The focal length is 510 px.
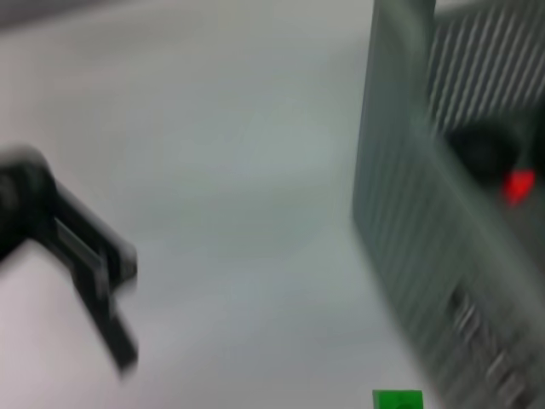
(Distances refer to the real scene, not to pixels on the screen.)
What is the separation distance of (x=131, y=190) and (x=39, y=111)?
135mm

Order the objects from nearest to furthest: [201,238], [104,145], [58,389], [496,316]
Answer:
[496,316] < [58,389] < [201,238] < [104,145]

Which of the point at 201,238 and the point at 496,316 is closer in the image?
the point at 496,316

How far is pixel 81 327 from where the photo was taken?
36.5 cm

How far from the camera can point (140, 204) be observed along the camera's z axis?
422mm

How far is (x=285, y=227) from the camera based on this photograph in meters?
0.406

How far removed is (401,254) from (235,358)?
0.457 ft

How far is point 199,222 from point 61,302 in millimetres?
115

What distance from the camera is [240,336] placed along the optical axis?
359 mm

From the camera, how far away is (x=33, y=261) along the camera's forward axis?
15.57 inches

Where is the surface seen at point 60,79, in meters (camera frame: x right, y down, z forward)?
(-0.211, -0.124, 0.506)

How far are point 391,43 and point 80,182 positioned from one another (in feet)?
1.003

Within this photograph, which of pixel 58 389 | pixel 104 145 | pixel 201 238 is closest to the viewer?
pixel 58 389

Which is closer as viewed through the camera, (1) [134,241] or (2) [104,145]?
(1) [134,241]

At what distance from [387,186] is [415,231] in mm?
31

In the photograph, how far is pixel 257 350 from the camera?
353 mm

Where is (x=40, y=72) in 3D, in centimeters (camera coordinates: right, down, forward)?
(-23.3, -13.3, 51.3)

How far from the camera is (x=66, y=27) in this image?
57.0 cm

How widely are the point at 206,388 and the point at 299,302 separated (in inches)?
3.37

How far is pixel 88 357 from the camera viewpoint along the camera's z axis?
35.3 cm

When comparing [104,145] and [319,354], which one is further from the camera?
[104,145]

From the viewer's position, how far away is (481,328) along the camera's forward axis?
22.2 centimetres

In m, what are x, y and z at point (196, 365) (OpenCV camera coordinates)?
(-0.055, 0.106, 0.349)
